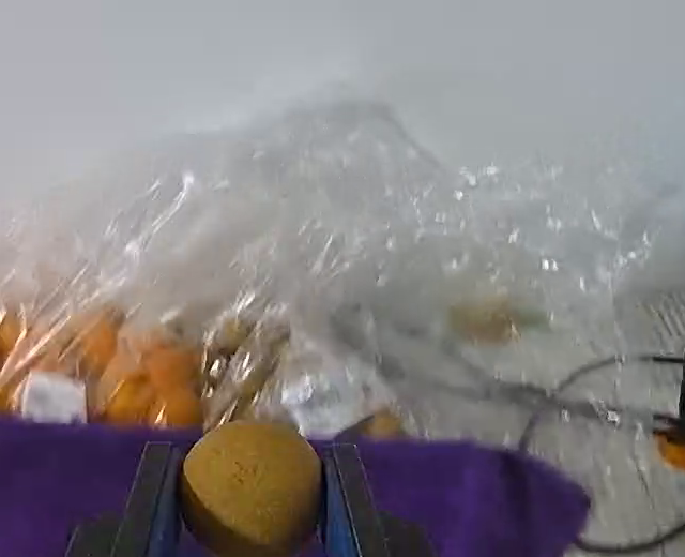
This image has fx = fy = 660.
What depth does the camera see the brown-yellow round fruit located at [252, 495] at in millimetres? 105 mm.
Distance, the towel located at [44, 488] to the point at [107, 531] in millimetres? 313 mm.
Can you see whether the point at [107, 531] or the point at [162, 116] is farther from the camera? The point at [162, 116].
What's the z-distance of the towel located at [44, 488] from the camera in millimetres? 350 mm.
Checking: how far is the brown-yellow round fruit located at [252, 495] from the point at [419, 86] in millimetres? 318 mm.
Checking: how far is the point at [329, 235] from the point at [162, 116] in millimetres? 128 mm.
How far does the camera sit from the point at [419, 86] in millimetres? 380 mm.
